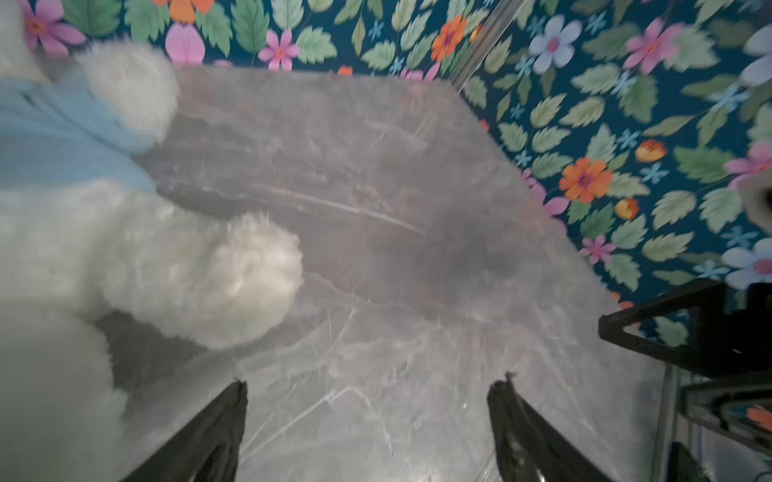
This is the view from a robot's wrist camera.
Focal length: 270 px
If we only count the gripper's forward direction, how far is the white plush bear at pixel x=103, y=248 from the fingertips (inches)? roughly 2.5 in
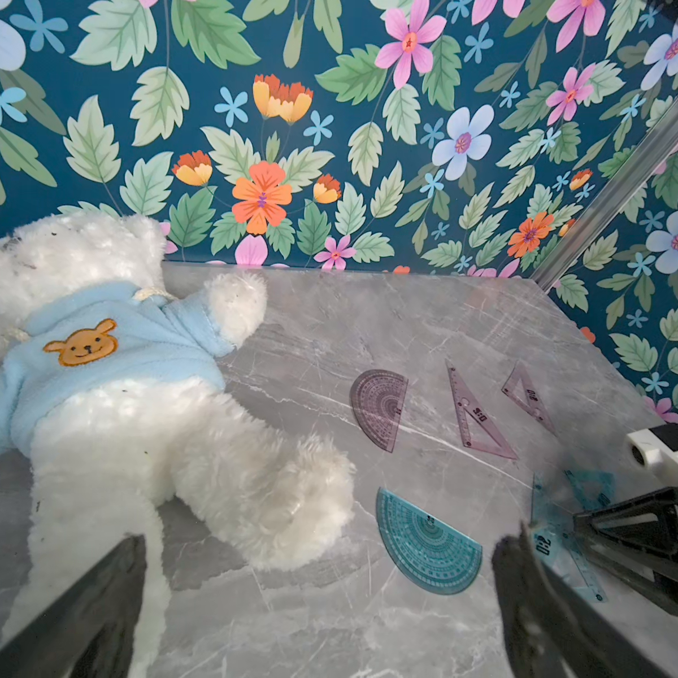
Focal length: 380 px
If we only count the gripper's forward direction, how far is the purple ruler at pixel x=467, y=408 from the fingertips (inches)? roughly 11.7 in
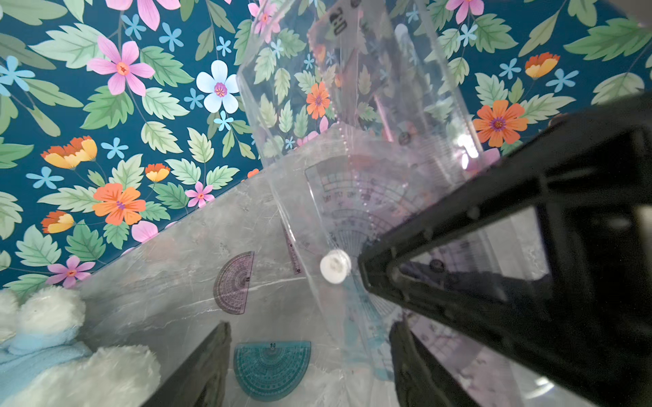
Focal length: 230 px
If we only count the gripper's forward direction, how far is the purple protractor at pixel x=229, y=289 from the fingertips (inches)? roughly 7.9 in
